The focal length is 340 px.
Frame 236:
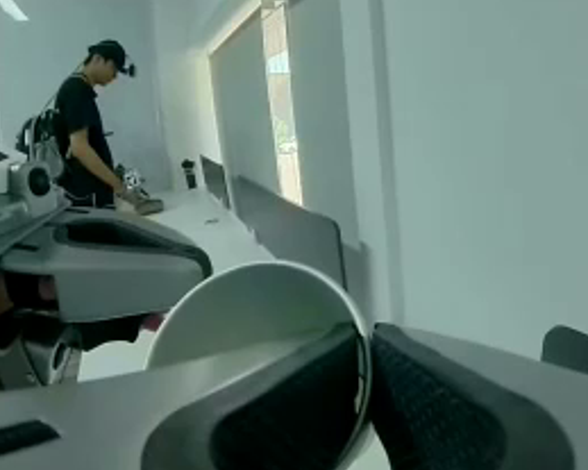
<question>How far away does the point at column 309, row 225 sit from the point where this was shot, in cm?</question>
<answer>78cm</answer>
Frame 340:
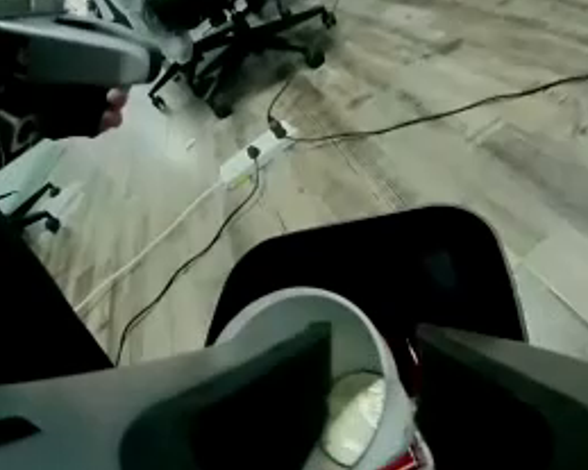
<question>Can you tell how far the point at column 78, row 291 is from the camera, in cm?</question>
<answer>101cm</answer>
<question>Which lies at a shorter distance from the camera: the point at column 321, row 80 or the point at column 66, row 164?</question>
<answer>the point at column 321, row 80</answer>
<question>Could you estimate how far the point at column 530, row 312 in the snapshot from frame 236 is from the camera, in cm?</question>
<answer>42cm</answer>
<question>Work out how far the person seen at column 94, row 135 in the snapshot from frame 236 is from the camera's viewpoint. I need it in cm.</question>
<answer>168cm</answer>
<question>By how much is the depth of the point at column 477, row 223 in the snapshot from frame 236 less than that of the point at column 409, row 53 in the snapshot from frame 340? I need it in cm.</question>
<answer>39cm</answer>
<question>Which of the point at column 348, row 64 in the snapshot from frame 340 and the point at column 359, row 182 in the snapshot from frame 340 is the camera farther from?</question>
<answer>the point at column 348, row 64 in the snapshot from frame 340</answer>
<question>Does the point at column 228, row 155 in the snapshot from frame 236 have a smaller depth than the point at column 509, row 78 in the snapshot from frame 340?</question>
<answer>no</answer>
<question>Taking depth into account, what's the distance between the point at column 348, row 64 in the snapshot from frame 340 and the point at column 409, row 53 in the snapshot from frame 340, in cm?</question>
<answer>21cm</answer>
